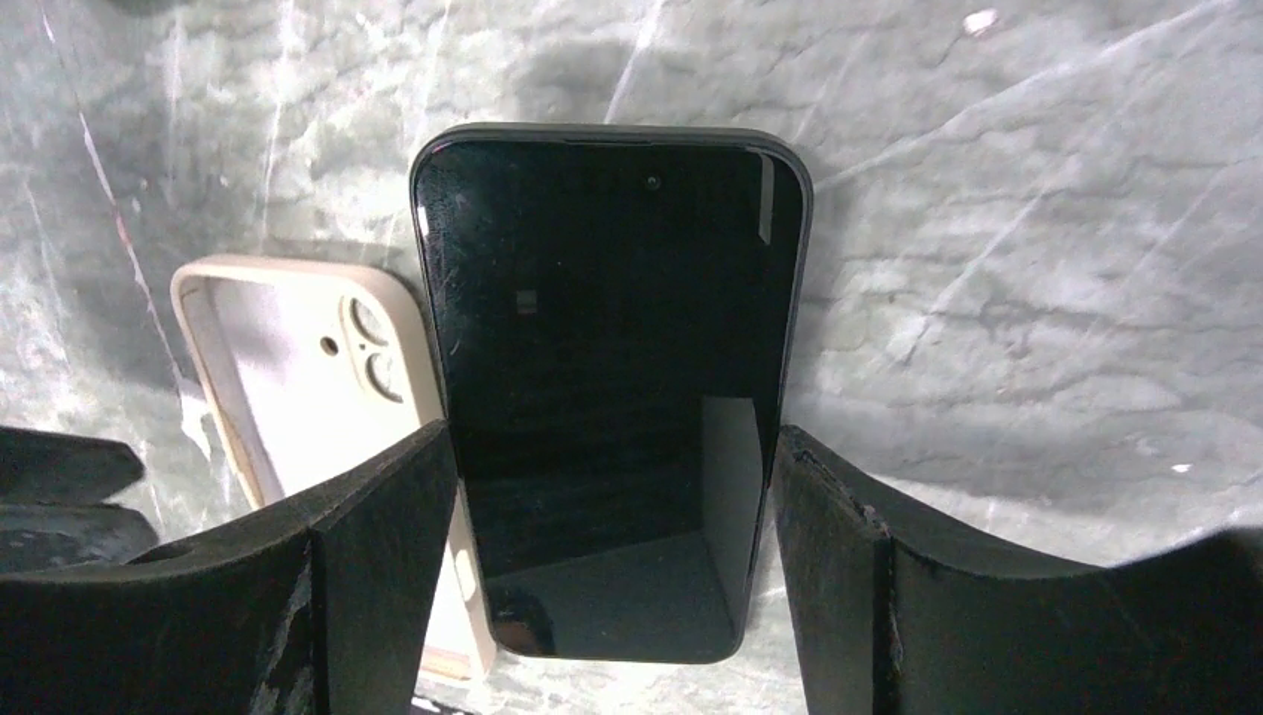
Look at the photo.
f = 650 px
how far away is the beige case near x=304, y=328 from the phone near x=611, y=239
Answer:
~11.1 cm
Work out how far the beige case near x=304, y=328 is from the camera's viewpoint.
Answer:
~18.1 cm
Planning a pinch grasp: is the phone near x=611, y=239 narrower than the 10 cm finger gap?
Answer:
yep
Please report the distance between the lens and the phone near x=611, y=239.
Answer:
~11.7 cm
